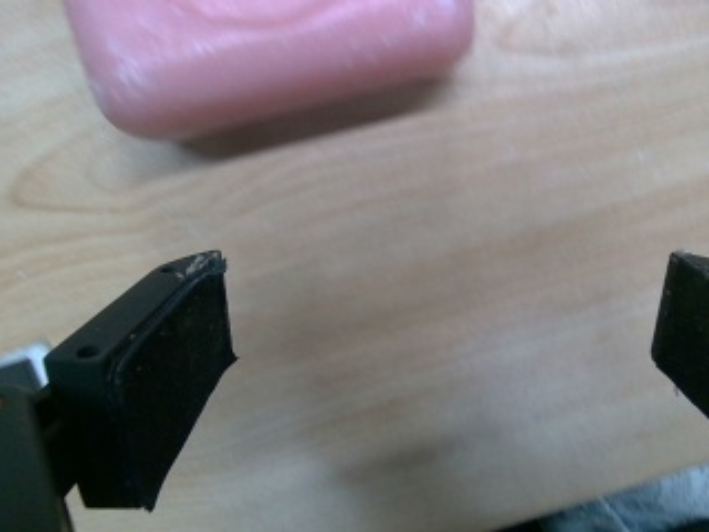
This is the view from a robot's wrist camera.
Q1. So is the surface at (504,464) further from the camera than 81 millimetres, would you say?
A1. yes

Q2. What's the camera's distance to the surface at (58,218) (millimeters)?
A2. 125 millimetres

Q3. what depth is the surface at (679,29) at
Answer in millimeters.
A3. 112 millimetres

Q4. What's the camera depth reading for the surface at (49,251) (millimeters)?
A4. 126 millimetres

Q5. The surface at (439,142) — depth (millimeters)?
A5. 119 millimetres

